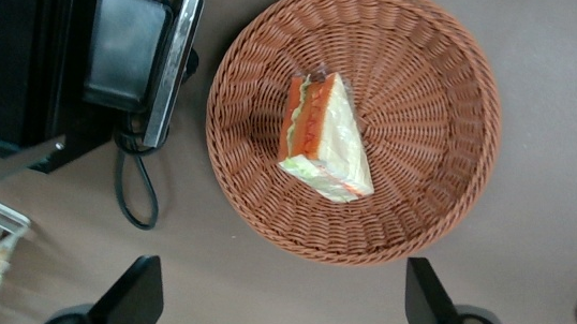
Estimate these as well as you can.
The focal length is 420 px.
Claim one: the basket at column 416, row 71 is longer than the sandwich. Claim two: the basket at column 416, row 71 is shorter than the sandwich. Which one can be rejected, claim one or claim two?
claim two
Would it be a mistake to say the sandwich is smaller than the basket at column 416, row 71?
no
